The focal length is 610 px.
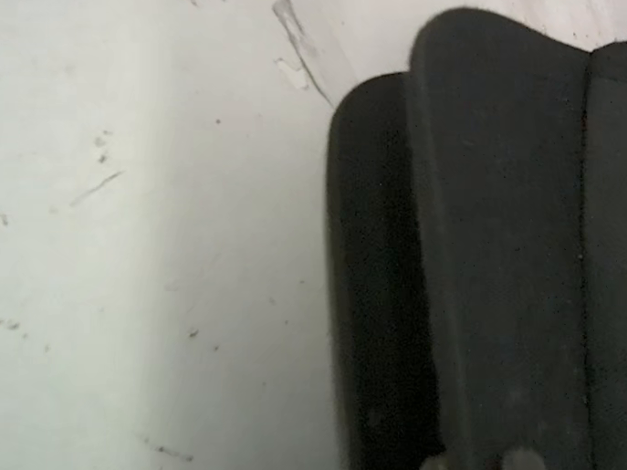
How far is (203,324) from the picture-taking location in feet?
0.532

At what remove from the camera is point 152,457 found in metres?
0.153

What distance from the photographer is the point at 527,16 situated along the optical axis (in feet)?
0.843

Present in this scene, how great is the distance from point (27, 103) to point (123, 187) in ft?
0.082

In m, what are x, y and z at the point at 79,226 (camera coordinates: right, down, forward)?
(-0.048, -0.003, 0.152)

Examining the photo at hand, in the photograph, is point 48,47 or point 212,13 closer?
point 48,47

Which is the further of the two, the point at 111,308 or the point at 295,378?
the point at 295,378

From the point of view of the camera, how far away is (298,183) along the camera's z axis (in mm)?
181

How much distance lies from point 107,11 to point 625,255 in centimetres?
14.1

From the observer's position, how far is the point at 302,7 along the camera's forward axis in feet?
0.628

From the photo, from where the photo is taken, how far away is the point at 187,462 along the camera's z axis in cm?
15.7

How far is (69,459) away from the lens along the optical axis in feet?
0.477

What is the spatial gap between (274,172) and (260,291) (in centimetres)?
3.0

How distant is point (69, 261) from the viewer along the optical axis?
5.89 inches

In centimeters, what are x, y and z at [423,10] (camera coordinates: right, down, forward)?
(4.1, -7.9, 22.1)

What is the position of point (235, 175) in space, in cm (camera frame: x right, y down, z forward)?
(-1.9, -1.6, 17.2)

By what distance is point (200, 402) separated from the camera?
160 millimetres

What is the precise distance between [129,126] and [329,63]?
63 mm

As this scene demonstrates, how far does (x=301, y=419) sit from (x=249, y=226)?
0.048 metres

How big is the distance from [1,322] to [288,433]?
68mm

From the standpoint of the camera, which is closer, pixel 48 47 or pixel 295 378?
pixel 48 47
